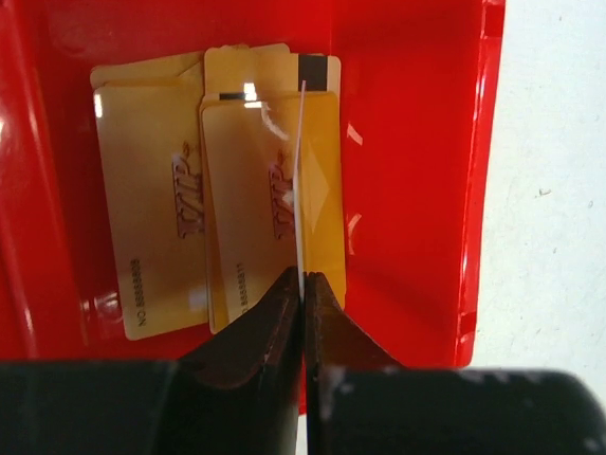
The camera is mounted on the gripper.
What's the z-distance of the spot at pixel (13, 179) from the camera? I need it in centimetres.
8.2 centimetres
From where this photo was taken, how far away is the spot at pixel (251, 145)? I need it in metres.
0.159 metres
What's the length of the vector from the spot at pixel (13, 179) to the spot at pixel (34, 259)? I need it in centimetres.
1.5 centimetres
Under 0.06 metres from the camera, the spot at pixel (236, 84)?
no
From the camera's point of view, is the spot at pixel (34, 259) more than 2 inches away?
yes
